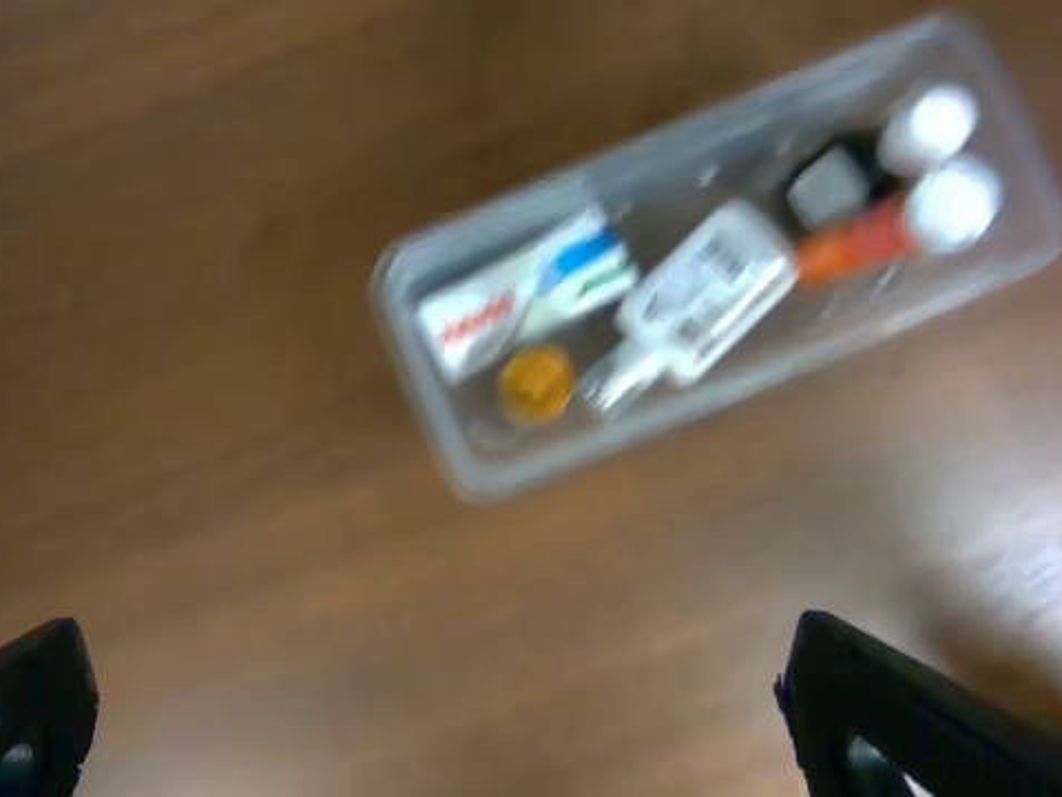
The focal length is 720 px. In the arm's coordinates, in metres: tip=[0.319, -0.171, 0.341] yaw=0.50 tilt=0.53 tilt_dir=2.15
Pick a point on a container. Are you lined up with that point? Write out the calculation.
Container: at (467, 470)
Going straight down, the gripper lands at: (469, 497)
Gap right in the image ≈ -0.001 m
Gap up in the image ≈ 0.017 m
Image right, in the arm's axes = (cos(yaw), sin(yaw)) = (cos(0.50), sin(0.50)) = (0.878, 0.479)
Image up, in the arm's axes = (-sin(yaw), cos(yaw)) = (-0.479, 0.878)
Move = gap right × image right + gap up × image up = -0.001 × (0.878, 0.479) + 0.017 × (-0.479, 0.878) = (-0.009, 0.014) m
Goal = tip + move = (0.319, -0.171) + (-0.009, 0.014) = (0.310, -0.157) m
Distance to move = √((-0.009)² + 0.014²) = 0.017 m
Lined up (within 0.02 m)? 0.017 < 0.02, so yes
